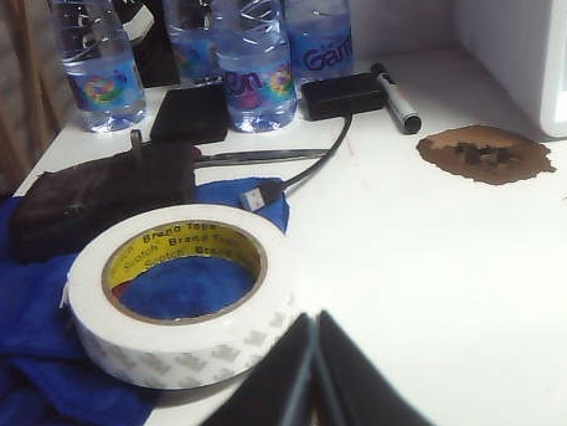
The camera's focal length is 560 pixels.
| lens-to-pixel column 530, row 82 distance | 42.5 centimetres |
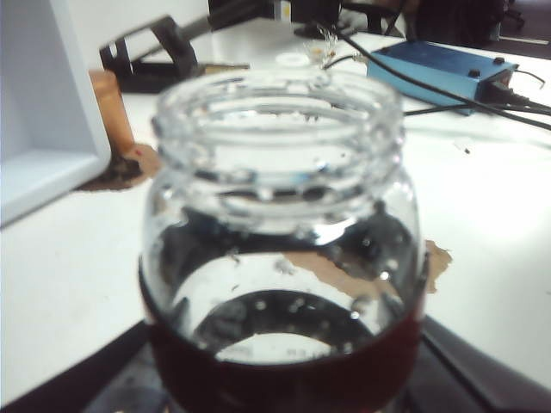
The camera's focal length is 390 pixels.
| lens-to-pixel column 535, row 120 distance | 41.2 centimetres |
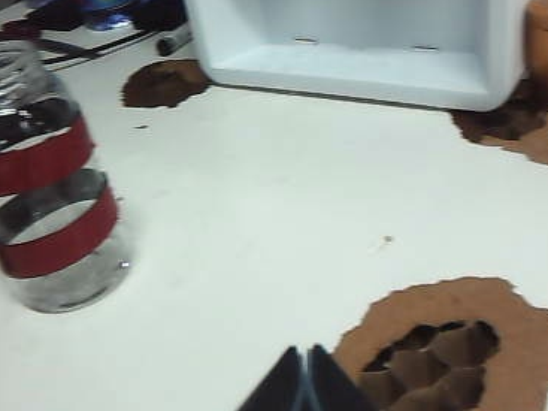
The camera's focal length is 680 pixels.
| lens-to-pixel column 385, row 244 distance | 35.4 centimetres |
